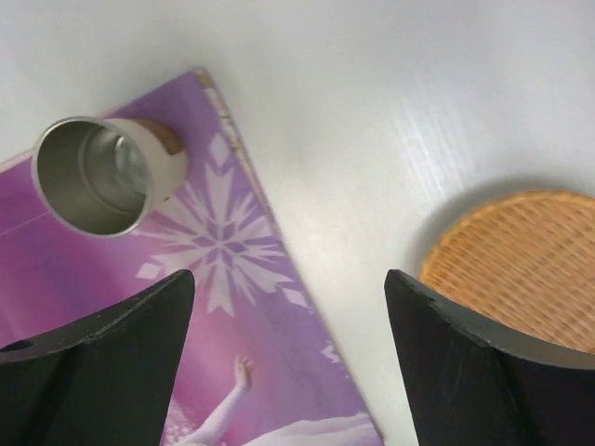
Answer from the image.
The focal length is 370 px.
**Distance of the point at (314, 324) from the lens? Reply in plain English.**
The camera depth at the point at (314, 324) is 34.0 centimetres.

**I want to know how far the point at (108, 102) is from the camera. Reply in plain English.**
Looking through the camera, the point at (108, 102) is about 29.0 centimetres away.

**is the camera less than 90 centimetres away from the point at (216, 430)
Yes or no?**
yes

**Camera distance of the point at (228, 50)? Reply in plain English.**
From where the picture was taken, the point at (228, 50) is about 27.1 centimetres away.

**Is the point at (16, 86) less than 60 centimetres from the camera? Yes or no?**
yes

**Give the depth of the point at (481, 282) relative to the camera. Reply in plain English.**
By my estimate, the point at (481, 282) is 30.1 centimetres from the camera.

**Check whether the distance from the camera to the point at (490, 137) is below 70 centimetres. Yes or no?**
yes

